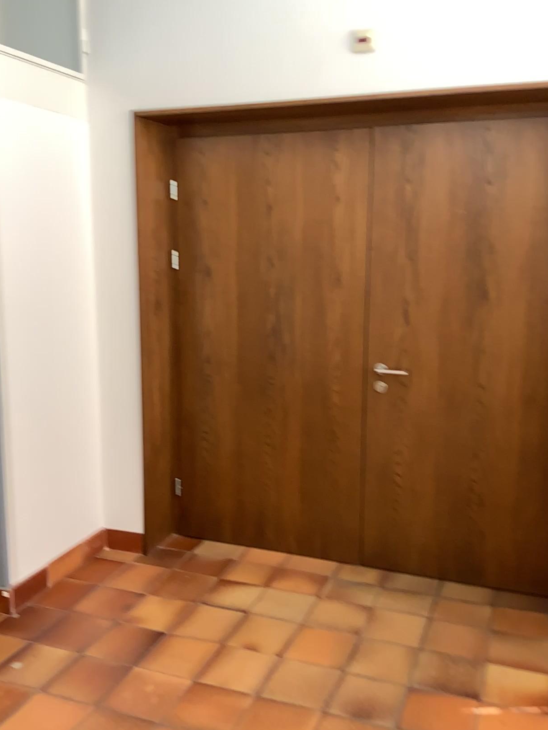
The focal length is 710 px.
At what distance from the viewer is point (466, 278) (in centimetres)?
318

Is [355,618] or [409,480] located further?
[409,480]

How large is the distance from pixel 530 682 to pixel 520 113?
224cm

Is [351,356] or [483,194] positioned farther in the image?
[351,356]

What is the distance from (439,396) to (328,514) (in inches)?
33.0

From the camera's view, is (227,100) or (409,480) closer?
(227,100)

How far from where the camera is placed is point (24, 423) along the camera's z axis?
3186 millimetres

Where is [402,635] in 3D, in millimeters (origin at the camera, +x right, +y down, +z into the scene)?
(526, 1109, 2946)

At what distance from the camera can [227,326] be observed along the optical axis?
11.9ft

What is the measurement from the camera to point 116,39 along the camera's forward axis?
130 inches

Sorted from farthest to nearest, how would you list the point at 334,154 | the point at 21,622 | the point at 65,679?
the point at 334,154 > the point at 21,622 > the point at 65,679

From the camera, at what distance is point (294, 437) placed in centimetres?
360

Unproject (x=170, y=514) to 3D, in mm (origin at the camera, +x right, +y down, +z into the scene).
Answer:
(-566, 814, 3897)

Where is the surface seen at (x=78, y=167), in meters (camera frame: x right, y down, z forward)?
(-0.95, -0.96, 3.45)

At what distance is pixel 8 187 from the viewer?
299 cm

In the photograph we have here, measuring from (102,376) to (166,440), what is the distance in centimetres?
48

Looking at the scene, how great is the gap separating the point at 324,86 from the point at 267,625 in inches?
89.8

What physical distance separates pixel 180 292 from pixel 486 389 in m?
1.59

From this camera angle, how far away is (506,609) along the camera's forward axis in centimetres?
317

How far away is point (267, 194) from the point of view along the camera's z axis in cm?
343

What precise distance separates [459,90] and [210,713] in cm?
250

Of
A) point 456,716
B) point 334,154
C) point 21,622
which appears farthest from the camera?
point 334,154

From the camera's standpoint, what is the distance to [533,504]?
325cm
